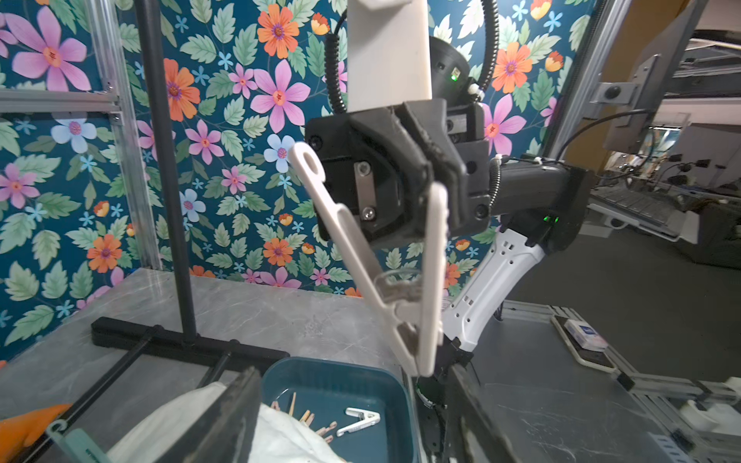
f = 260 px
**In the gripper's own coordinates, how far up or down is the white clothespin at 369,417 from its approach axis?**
down 393 mm

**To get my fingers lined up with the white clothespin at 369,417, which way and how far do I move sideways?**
right 21 mm

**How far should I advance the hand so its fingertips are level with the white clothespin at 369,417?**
211 mm

